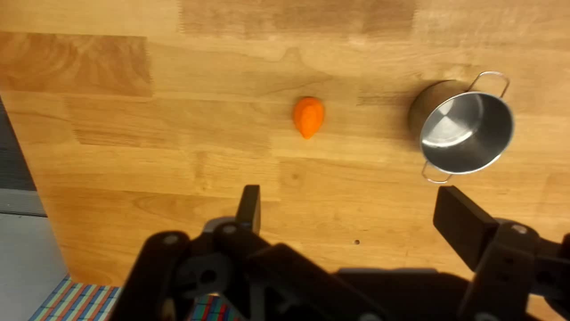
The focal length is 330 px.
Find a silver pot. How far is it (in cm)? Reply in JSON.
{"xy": [460, 118], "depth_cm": 40.1}
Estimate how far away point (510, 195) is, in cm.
45.1
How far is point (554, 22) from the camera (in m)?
0.356
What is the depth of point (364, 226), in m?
0.505
